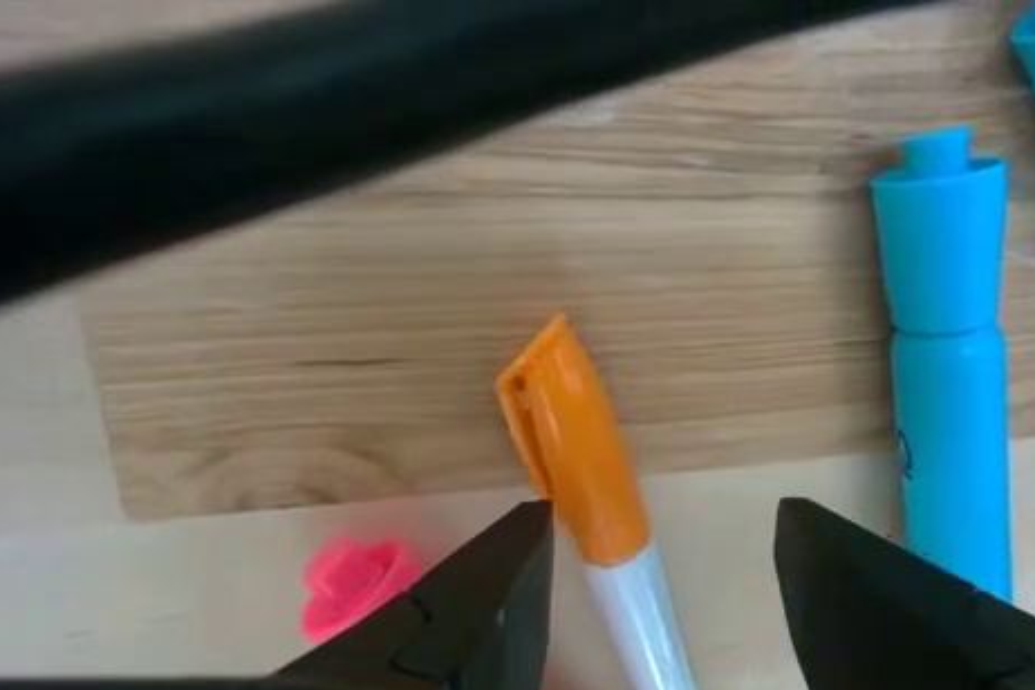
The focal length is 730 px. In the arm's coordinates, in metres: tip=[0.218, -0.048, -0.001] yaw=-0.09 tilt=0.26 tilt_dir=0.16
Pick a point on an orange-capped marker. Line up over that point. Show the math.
Orange-capped marker: at (558, 411)
Going straight down, the gripper lands at: (655, 516)
Error right in the picture: about -0.016 m
Error up in the picture: about 0.020 m
Picture right, in the arm's axes = (cos(yaw), sin(yaw)) = (cos(-0.09), sin(-0.09)) = (0.996, -0.090)
Picture up, in the arm's axes = (-sin(yaw), cos(yaw)) = (0.090, 0.996)
Move = error right * picture right + error up * picture up = -0.016 * (0.996, -0.090) + 0.020 * (0.090, 0.996) = (-0.014, 0.021) m
Goal = tip + move = (0.218, -0.048) + (-0.014, 0.021) = (0.204, -0.027) m
Distance to move = sqrt((-0.014)^2 + 0.021^2) = 0.025 m
Lined up already (within 0.02 m)? 0.025 >= 0.02, so no
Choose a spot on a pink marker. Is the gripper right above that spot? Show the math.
Pink marker: at (359, 572)
Going straight down, the gripper lands at: (655, 516)
Error right in the picture: about -0.047 m
Error up in the picture: about -0.007 m
Picture right, in the arm's axes = (cos(yaw), sin(yaw)) = (cos(-0.09), sin(-0.09)) = (0.996, -0.090)
Picture up, in the arm's axes = (-sin(yaw), cos(yaw)) = (0.090, 0.996)
Move = error right * picture right + error up * picture up = -0.047 * (0.996, -0.090) + (-0.007) * (0.090, 0.996) = (-0.047, -0.003) m
Goal = tip + move = (0.218, -0.048) + (-0.047, -0.003) = (0.171, -0.051) m
Distance to move = sqrt((-0.047)^2 + (-0.003)^2) = 0.047 m
Lined up (within 0.02 m)? 0.047 >= 0.02, so no
